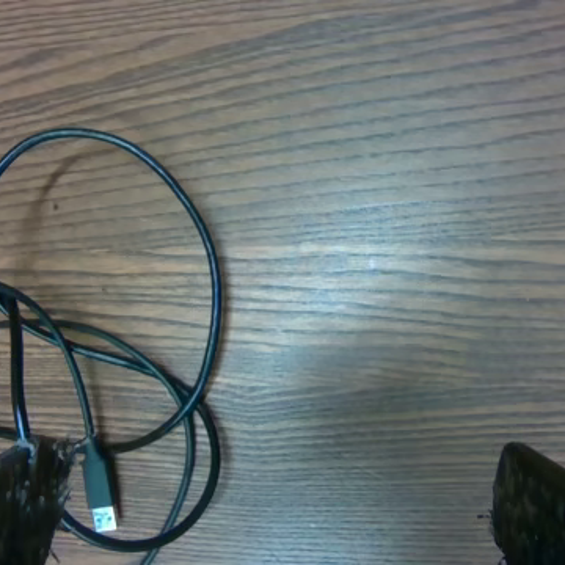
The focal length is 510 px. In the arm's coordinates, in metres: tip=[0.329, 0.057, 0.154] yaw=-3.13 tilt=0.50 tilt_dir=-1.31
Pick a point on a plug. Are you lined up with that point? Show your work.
Plug: pixel (96, 465)
Going straight down, the gripper lands at: (331, 366)
Error right in the picture ≈ -0.123 m
Error up in the picture ≈ -0.055 m
Picture right, in the arm's axes = (cos(yaw), sin(yaw)) = (cos(-3.13), sin(-3.13)) = (-1.000, -0.012)
Picture up, in the arm's axes = (-sin(yaw), cos(yaw)) = (0.012, -1.000)
Move = error right × picture right + error up × picture up = -0.123 × (-1.000, -0.012) + (-0.055) × (0.012, -1.000) = (0.122, 0.056) m
Target = tip + move = (0.329, 0.057) + (0.122, 0.056) = (0.451, 0.113) m
Distance to move = √(0.122² + 0.056²) = 0.134 m
Lined up (within 0.02 m)? 0.134 ≥ 0.02, so no
